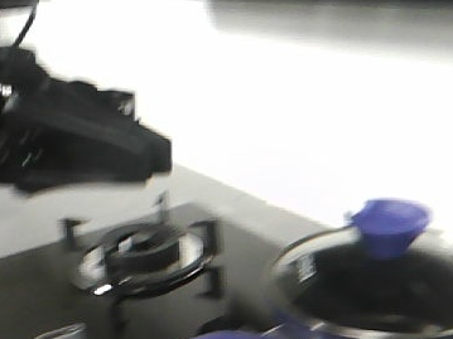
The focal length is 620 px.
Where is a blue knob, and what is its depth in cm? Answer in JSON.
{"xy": [389, 224], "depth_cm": 41.3}
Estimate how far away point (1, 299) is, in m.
0.746
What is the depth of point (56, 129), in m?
0.311
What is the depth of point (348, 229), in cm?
48.6
